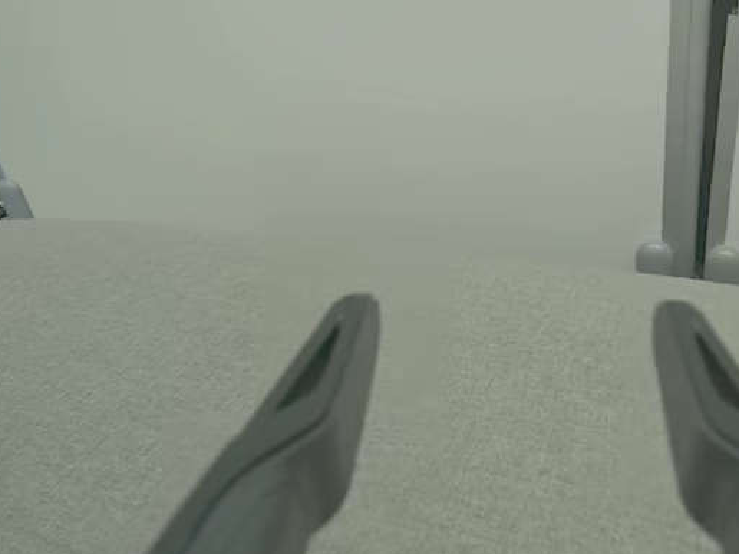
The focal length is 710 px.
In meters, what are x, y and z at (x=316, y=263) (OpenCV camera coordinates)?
(-0.035, -0.010, 0.504)

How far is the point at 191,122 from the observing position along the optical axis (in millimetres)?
949

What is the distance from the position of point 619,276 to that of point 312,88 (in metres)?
0.49

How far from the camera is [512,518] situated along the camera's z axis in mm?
261

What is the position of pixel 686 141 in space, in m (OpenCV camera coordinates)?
(0.298, -0.131, 0.628)

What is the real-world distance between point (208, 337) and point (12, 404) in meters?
0.10

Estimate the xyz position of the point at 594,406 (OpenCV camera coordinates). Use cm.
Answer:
(10.1, 5.9, 30.7)

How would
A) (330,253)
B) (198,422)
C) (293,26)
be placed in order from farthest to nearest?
(293,26)
(330,253)
(198,422)

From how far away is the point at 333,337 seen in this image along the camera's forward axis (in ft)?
0.33

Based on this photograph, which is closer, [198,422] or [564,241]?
[198,422]

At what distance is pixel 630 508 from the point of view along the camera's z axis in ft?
0.83

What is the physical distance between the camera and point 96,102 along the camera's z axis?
1020 mm

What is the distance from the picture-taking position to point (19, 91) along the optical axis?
1.09m

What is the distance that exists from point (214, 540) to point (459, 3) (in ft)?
2.24

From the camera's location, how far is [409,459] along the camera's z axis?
11.78 inches

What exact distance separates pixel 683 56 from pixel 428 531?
511 mm

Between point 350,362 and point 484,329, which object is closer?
point 350,362

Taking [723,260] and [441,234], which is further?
[441,234]

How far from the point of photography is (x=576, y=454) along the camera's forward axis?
282 millimetres

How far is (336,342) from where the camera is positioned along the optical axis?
9.9 centimetres

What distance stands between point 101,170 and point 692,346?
1.09 meters

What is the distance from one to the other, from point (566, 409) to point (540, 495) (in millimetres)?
53

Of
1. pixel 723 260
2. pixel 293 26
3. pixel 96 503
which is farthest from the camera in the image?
pixel 293 26
